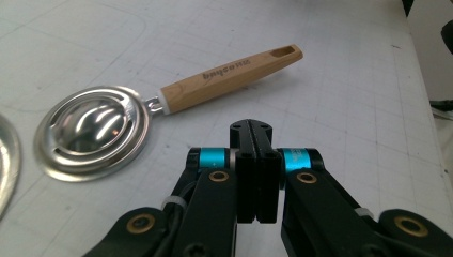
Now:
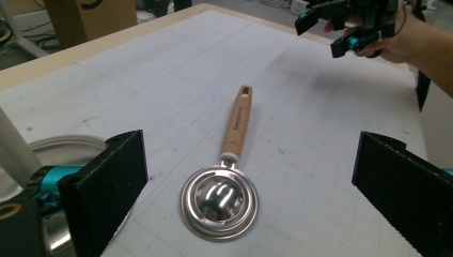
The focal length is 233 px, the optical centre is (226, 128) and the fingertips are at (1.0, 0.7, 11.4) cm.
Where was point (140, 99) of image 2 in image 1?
[29, 34]
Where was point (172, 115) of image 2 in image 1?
[81, 53]
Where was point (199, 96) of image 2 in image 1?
[123, 24]
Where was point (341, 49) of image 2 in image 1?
out of view
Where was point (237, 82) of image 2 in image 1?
[180, 3]
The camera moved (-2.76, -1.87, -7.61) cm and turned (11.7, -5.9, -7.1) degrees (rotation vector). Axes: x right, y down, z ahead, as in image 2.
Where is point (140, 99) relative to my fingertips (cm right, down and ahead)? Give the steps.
Same point in image 1: (29, 34)
Lens distortion: small
With the camera's turn undone = (29, 34) rotated by (-11.7, 5.9, 7.1) degrees = (86, 72)
Disparity in x = 86 - 140 = -54 px
Pixels from centre = 86 - 226 = -140 px
Depth = (focal length × move right - pixels from centre × move ahead) / disparity = (233 × (-2.76) - (-140) × (-7.61)) / (-54) = (-643.08 - 1065.4) / (-54) = -1708.48 / (-54) = 31.6 cm
Right of the camera = (x - centre x) × depth / focal length = (140 - 226) × 31.6 / 233 = -11.7 cm
Down from the camera = (y - centre y) × depth / focal length = (99 - 128) × 31.6 / 233 = -3.9 cm
Offset = (right, down, depth) - fingertips = (-11.7, -3.9, 31.6) - (1.0, 0.7, 11.4) = (-12.7, -4.6, 20.2) cm
Between the fingers? no
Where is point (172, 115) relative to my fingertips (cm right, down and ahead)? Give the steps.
Same point in image 1: (81, 53)
Lens distortion: small
With the camera's turn undone = (81, 53) rotated by (-11.7, 5.9, 7.1) degrees = (125, 91)
Disparity in x = 125 - 172 = -47 px
Pixels from centre = 125 - 226 = -101 px
Depth = (focal length × move right - pixels from centre × move ahead) / disparity = (233 × (-2.76) - (-101) × (-7.61)) / (-47) = (-643.08 - 768.61) / (-47) = -1411.69 / (-47) = 30.0 cm
Right of the camera = (x - centre x) × depth / focal length = (172 - 226) × 30.0 / 233 = -7.0 cm
Down from the camera = (y - centre y) × depth / focal length = (115 - 128) × 30.0 / 233 = -1.7 cm
Offset = (right, down, depth) - fingertips = (-7.0, -1.7, 30.0) - (1.0, 0.7, 11.4) = (-8.0, -2.4, 18.6) cm
Between the fingers? no
